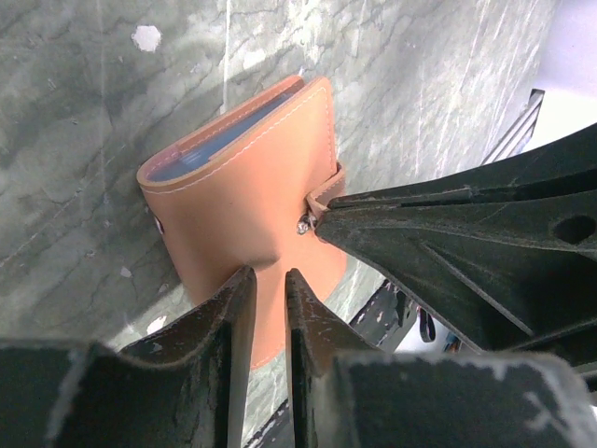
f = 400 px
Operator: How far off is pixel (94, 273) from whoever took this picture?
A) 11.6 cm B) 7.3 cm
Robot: A
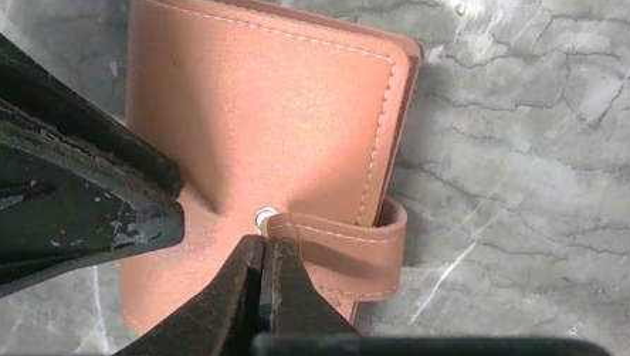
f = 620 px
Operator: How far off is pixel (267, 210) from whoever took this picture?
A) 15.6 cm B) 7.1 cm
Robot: A
